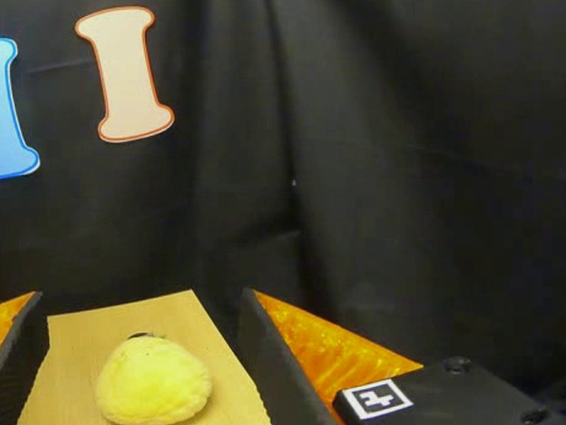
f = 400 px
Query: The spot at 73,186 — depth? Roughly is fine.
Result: about 72 cm
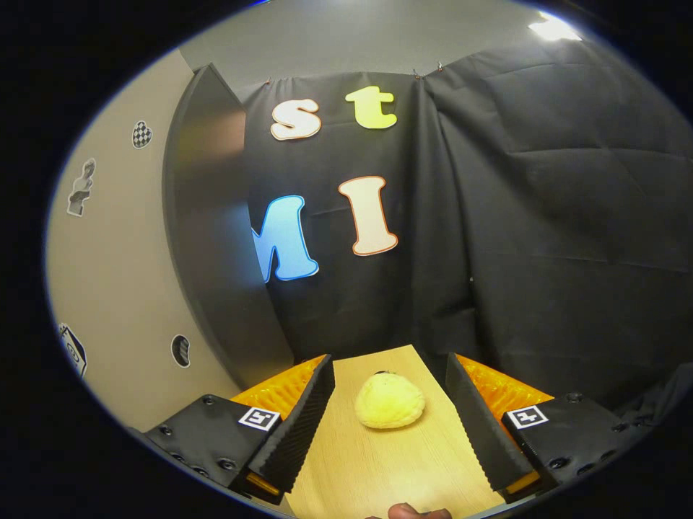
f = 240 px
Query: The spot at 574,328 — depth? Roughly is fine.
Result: about 38 cm
